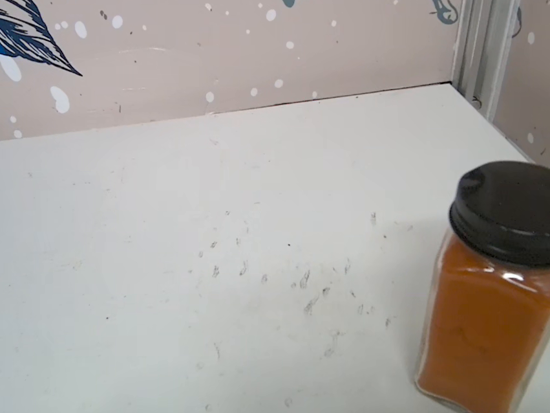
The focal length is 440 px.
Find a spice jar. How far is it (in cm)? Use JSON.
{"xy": [521, 212], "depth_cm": 15.0}
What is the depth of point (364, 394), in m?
0.21
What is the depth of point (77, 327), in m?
0.26
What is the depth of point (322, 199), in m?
0.34
